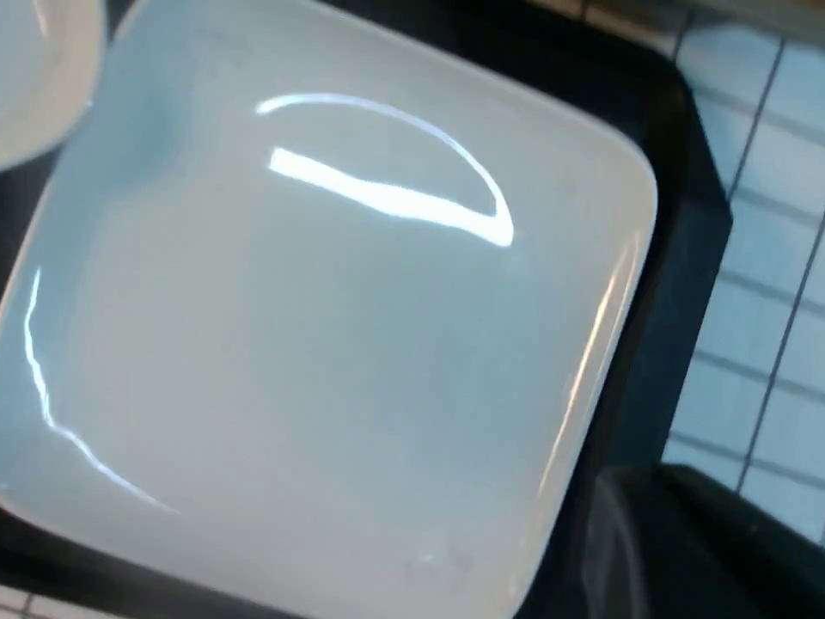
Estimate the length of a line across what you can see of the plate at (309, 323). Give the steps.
Actual size: about 24.2 cm
Edges: (35, 214), (592, 414)
Apparent size = sqrt((592 - 35)^2 + (414 - 214)^2) = 592 px
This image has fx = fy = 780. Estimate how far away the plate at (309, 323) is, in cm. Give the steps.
Depth = focal length * actual size / apparent size = 780 * 24.2 / 592 = 31.9 cm
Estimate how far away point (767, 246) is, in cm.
36.1
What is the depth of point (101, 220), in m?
0.32
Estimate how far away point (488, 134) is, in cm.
33.3
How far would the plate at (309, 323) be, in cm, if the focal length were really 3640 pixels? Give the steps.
Depth = focal length * actual size / apparent size = 3640 * 24.2 / 592 = 148.8 cm
